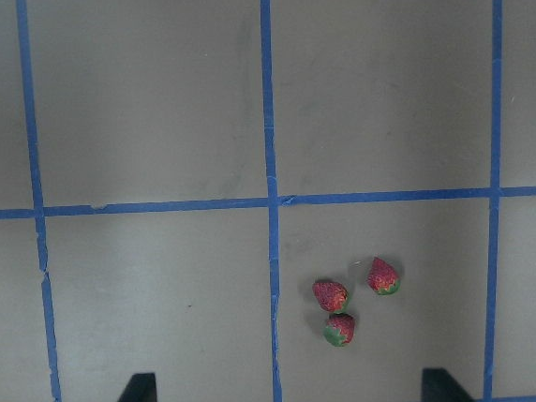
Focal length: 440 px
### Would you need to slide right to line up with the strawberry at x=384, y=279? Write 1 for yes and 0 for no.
1

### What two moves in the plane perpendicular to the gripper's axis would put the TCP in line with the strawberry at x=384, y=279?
right: 11.8 cm, then down: 2.8 cm

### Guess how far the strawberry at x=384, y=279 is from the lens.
44.2 cm

